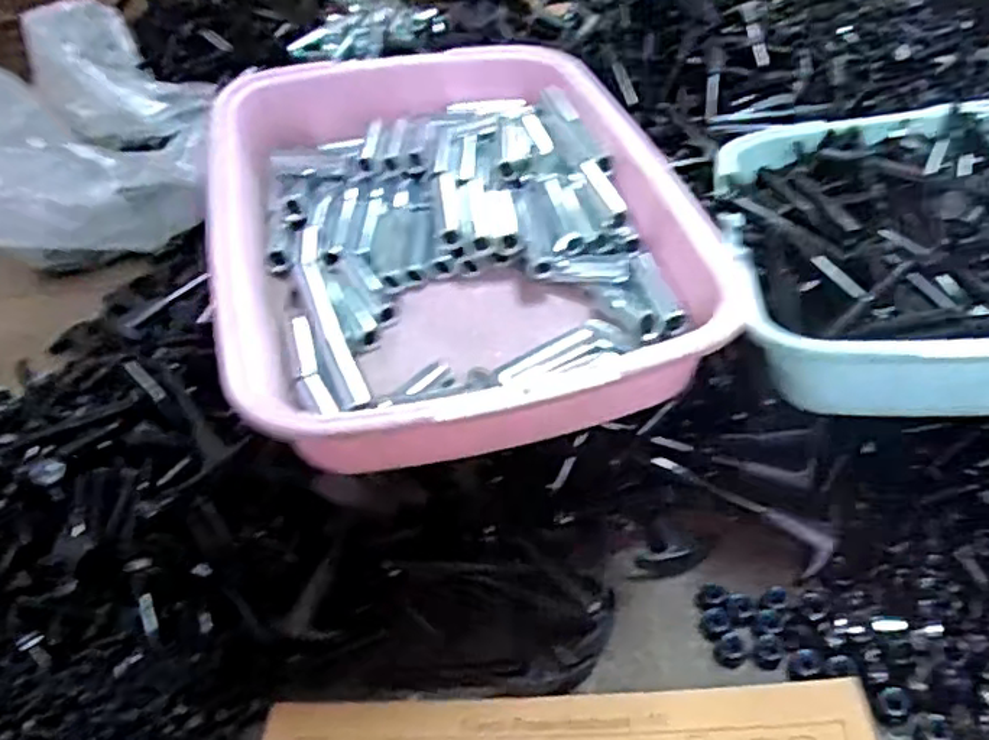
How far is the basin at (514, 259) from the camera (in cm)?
45.2
